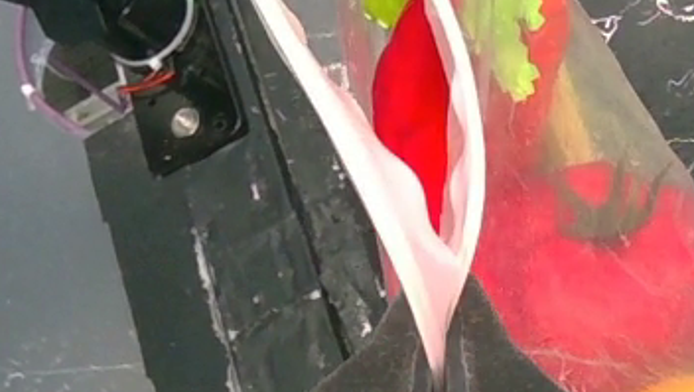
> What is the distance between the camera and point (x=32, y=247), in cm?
Maybe 58.3 centimeters.
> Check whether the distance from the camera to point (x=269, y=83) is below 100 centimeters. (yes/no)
Yes
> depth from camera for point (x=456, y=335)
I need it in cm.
10.9 centimeters or so.
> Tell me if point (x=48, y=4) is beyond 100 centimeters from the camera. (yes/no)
No
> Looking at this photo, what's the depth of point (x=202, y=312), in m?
Around 0.512 meters.
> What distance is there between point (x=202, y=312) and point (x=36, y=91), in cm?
It's about 21.7 centimeters.
